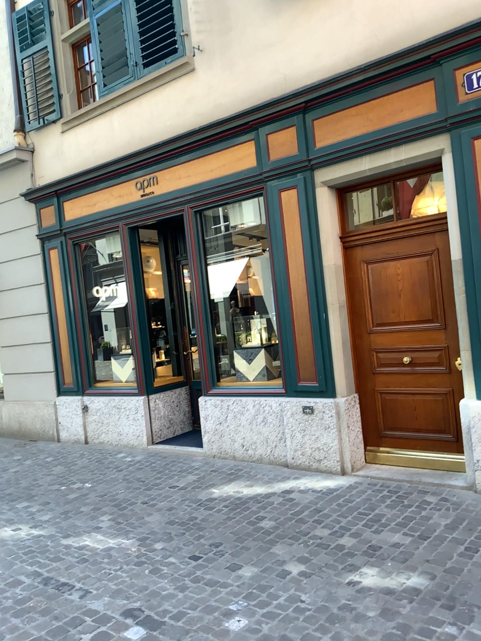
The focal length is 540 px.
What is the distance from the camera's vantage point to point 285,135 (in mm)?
4961

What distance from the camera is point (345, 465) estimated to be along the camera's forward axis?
16.1 feet

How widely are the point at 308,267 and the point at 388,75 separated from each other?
173 centimetres

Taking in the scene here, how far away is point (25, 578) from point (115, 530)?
0.77m

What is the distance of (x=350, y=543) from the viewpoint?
351cm

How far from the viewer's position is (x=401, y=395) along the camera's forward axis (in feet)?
16.0

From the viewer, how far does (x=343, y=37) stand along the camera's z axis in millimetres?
4590

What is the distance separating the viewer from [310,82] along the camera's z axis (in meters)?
4.73

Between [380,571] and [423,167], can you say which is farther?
[423,167]

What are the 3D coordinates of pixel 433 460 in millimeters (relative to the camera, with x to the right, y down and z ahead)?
(1676, 1241, 4672)

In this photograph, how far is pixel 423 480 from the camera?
14.8ft

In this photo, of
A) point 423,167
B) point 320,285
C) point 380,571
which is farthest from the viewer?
point 320,285

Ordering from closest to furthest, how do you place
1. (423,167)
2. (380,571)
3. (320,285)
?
1. (380,571)
2. (423,167)
3. (320,285)

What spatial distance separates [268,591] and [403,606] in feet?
2.41

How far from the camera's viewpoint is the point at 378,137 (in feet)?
14.7

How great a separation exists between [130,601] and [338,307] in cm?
296

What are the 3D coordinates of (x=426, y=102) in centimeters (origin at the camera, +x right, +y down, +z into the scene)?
(146, -171, 422)

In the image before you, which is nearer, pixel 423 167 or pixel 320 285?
pixel 423 167

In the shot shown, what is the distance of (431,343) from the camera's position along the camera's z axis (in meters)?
4.66

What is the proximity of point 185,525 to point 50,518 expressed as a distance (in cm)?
124

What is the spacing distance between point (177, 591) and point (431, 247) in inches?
131

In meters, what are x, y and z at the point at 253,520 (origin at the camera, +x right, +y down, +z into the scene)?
(0.09, 1.52, 4.02)
